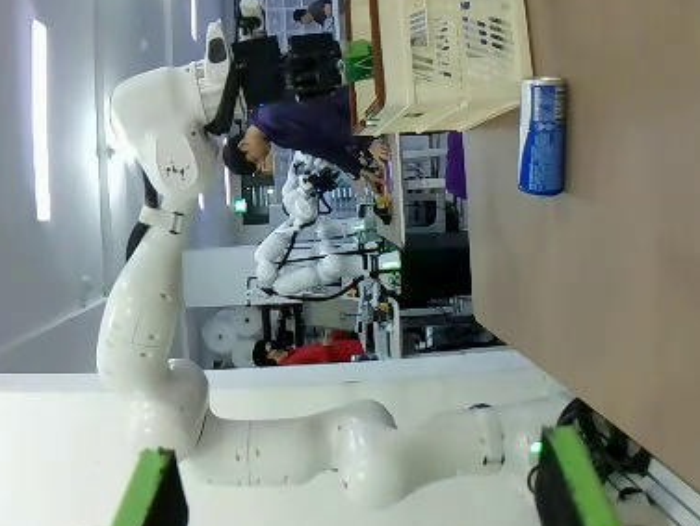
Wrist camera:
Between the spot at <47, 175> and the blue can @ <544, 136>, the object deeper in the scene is the spot at <47, 175>.
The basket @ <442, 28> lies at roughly 0.80 m from the camera.
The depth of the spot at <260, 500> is 1.99 m.
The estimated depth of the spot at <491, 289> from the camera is 1.10 m.
